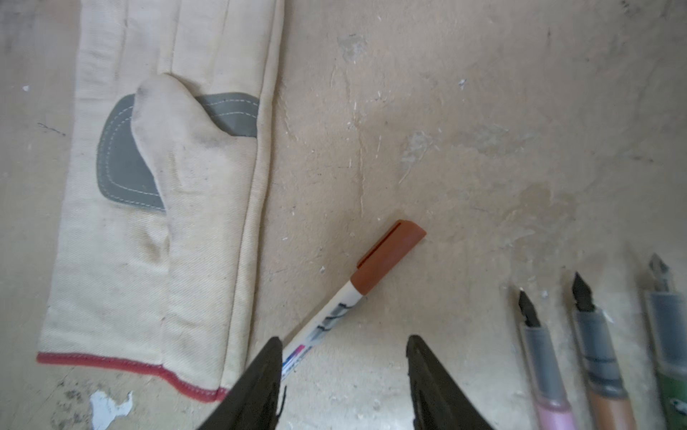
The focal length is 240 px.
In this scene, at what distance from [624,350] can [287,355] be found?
5.92 inches

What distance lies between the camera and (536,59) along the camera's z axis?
125 millimetres

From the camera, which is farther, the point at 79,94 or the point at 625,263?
the point at 79,94

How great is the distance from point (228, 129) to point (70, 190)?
11.5cm

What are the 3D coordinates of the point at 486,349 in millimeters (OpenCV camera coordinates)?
(67, 60, 113)

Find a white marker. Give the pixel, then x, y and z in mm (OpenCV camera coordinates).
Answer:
[327, 320], at (-8, 48, 117)

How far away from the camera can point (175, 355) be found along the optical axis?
125 mm

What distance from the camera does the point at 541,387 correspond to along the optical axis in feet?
0.33

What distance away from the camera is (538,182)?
0.387 ft

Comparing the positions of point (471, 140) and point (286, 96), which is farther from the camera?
point (286, 96)

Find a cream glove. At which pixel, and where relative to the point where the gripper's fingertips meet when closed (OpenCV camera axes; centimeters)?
(167, 224), offset (-9.5, -4.5, 3.9)

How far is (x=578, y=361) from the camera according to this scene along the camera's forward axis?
0.11m

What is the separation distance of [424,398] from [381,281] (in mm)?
54

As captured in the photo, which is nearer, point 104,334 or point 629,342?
point 629,342

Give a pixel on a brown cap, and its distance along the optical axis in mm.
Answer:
(390,253), 117 mm

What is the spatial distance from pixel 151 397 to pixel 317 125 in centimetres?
17.4

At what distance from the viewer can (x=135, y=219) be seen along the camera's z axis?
0.14m

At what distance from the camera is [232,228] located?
0.13 meters

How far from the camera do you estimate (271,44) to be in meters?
0.14

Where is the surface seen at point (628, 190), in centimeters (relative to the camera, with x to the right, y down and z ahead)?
(13.2, -1.0, 11.1)
